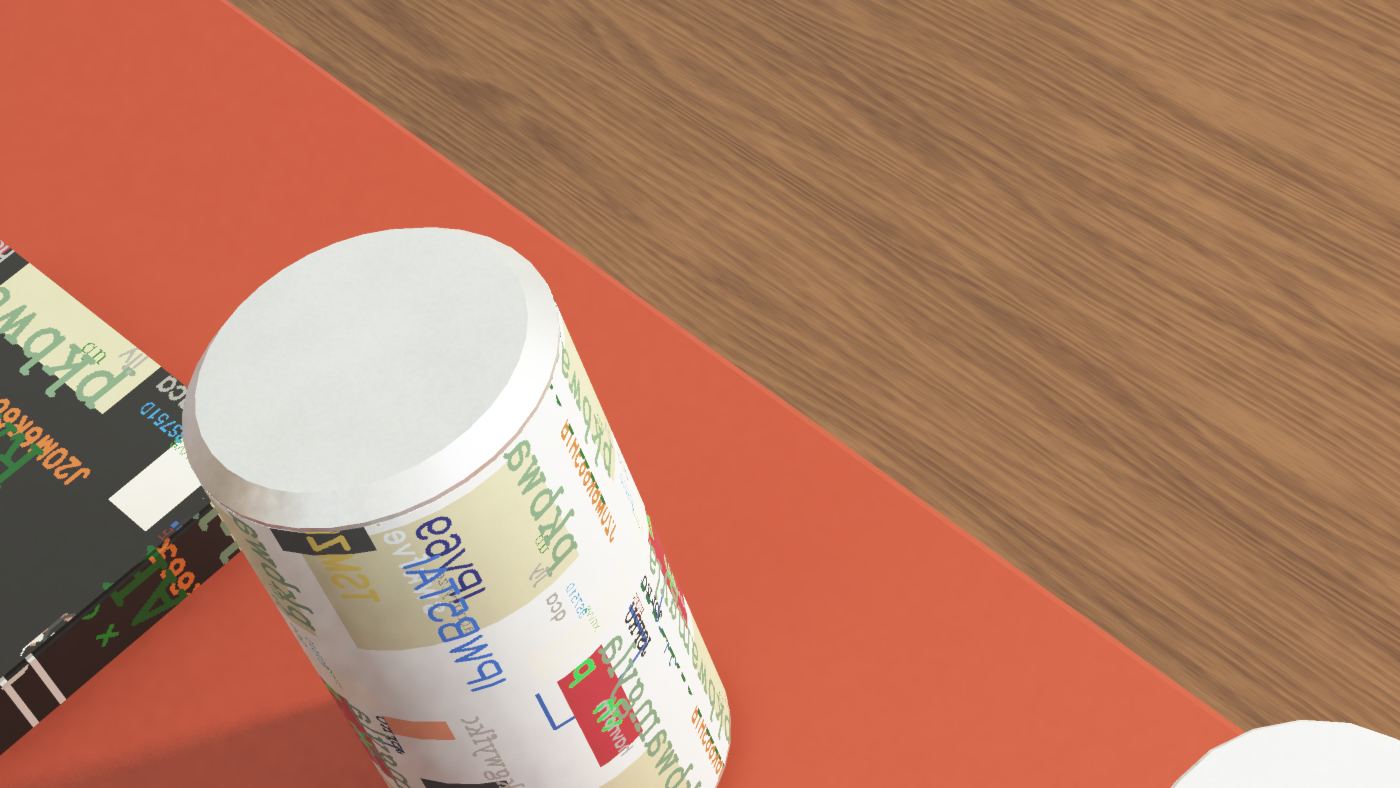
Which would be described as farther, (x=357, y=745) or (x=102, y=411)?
(x=102, y=411)

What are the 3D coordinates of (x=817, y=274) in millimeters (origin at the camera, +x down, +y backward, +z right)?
(-65, -1481, 64)

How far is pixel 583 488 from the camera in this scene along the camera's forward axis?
1.483 ft

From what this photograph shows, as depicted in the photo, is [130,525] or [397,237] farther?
[130,525]

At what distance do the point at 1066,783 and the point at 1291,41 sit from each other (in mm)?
1071

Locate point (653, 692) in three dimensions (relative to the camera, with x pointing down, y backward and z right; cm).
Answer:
(5.4, -48.7, -0.8)

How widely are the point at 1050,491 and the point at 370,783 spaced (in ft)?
2.728

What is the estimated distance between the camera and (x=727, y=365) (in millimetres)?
595

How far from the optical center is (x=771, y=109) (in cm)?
158.0

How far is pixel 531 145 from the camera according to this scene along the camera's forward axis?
161.5 cm

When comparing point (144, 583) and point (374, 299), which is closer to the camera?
point (374, 299)

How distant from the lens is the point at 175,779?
0.558m

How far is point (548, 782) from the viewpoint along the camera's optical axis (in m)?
0.482

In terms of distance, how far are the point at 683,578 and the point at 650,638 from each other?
76 mm

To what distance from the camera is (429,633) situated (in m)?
0.448

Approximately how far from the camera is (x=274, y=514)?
431mm

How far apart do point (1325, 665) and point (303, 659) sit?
2.494 ft
